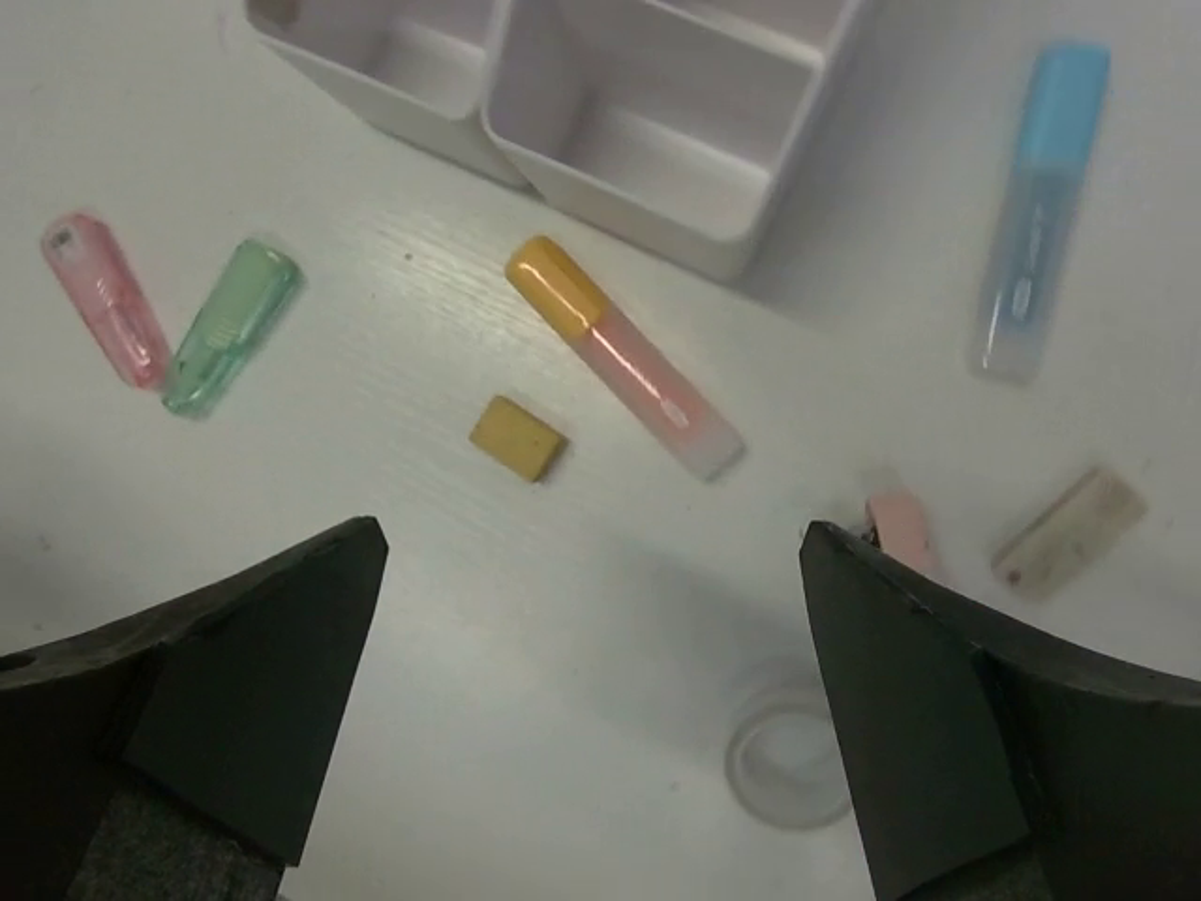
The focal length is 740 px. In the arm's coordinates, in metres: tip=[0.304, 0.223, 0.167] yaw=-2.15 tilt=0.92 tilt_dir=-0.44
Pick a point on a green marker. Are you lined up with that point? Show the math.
Green marker: at (259, 280)
Spot straight below the gripper: (670, 506)
Error right in the picture ≈ -0.172 m
Error up in the picture ≈ 0.094 m
Picture right, in the arm's axes = (cos(yaw), sin(yaw)) = (cos(-2.15), sin(-2.15)) = (-0.547, -0.837)
Picture up, in the arm's axes = (-sin(yaw), cos(yaw)) = (0.837, -0.547)
Move = error right · picture right + error up · picture up = -0.172 · (-0.547, -0.837) + 0.094 · (0.837, -0.547) = (0.173, 0.093) m
Goal = tip + move = (0.304, 0.223) + (0.173, 0.093) = (0.477, 0.316) m
Length of the move = √(0.173² + 0.093²) = 0.196 m
Lined up (within 0.02 m)? 0.196 ≥ 0.02, so no
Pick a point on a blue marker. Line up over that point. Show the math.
Blue marker: at (1064, 102)
Spot straight below the gripper: (670, 506)
Error right in the picture ≈ 0.140 m
Error up in the picture ≈ 0.143 m
Picture right, in the arm's axes = (cos(yaw), sin(yaw)) = (cos(-2.15), sin(-2.15)) = (-0.547, -0.837)
Picture up, in the arm's axes = (-sin(yaw), cos(yaw)) = (0.837, -0.547)
Move = error right · picture right + error up · picture up = 0.140 · (-0.547, -0.837) + 0.143 · (0.837, -0.547) = (0.043, -0.195) m
Goal = tip + move = (0.304, 0.223) + (0.043, -0.195) = (0.347, 0.028) m
Length of the move = √(0.043² + (-0.195)²) = 0.200 m
Already lined up (within 0.02 m)? 0.200 ≥ 0.02, so no
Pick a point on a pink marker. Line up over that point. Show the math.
Pink marker: at (81, 252)
Spot straight below the gripper: (670, 506)
Error right in the picture ≈ -0.258 m
Error up in the picture ≈ 0.110 m
Picture right, in the arm's axes = (cos(yaw), sin(yaw)) = (cos(-2.15), sin(-2.15)) = (-0.547, -0.837)
Picture up, in the arm's axes = (-sin(yaw), cos(yaw)) = (0.837, -0.547)
Move = error right · picture right + error up · picture up = -0.258 · (-0.547, -0.837) + 0.110 · (0.837, -0.547) = (0.233, 0.156) m
Goal = tip + move = (0.304, 0.223) + (0.233, 0.156) = (0.537, 0.379) m
Length of the move = √(0.233² + 0.156²) = 0.280 m
Already lined up (within 0.02 m)? 0.280 ≥ 0.02, so no
